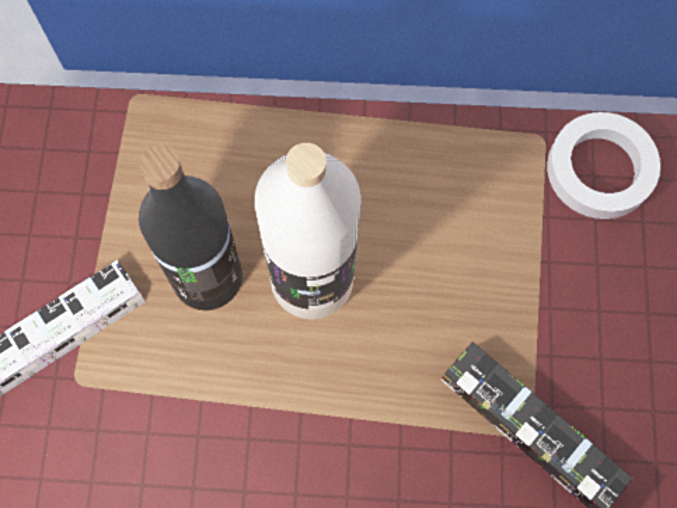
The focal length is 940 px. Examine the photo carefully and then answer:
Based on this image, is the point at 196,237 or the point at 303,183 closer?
the point at 303,183

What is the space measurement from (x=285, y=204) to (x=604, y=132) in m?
0.46

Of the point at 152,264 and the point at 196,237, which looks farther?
the point at 152,264

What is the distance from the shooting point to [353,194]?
769 millimetres

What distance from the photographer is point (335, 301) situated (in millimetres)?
947

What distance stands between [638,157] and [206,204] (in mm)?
500

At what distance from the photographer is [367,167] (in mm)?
1041

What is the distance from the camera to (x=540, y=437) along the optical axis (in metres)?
0.92

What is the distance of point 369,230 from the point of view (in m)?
1.02

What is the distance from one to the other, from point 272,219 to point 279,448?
0.957 feet

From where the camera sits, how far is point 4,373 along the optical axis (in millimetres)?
926

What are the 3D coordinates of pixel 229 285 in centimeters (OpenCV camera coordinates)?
(-11.0, 3.2, 94.7)

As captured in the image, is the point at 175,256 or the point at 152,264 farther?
the point at 152,264

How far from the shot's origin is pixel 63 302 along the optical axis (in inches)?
37.36

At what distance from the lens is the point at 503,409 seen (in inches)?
36.34

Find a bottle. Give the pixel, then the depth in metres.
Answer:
(309, 230), 0.752 metres

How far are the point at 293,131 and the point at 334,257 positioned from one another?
0.29 meters

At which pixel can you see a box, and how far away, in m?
(46, 334), 0.939 m

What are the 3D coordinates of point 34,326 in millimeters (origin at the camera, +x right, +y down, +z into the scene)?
(-306, 73, 941)
